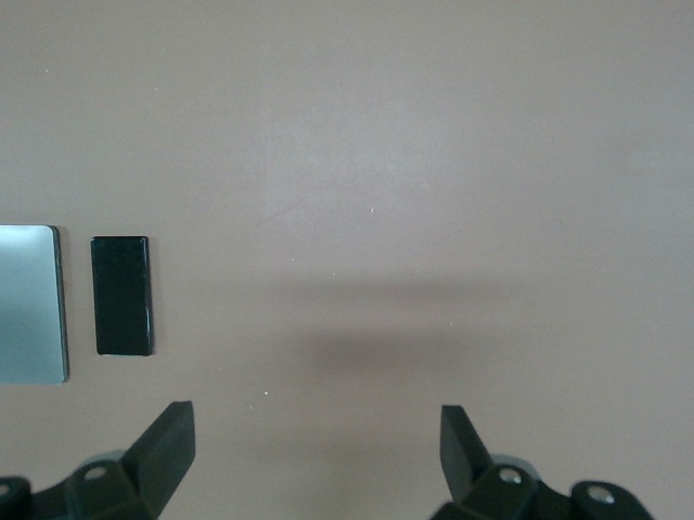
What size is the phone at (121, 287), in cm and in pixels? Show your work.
Actual size ~ 15.5 cm
Opposite edges: (119, 236), (125, 354)
Apparent size = sqrt((125 - 119)**2 + (354 - 236)**2) = 118 px
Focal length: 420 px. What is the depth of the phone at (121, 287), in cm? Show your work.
Depth = focal length * actual size / apparent size = 420 * 15.5 / 118 = 55.2 cm
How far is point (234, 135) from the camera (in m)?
0.523
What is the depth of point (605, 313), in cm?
53.1
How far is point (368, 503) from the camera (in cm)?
56.7
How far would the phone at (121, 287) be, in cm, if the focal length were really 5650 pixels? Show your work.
Depth = focal length * actual size / apparent size = 5650 * 15.5 / 118 = 742.2 cm
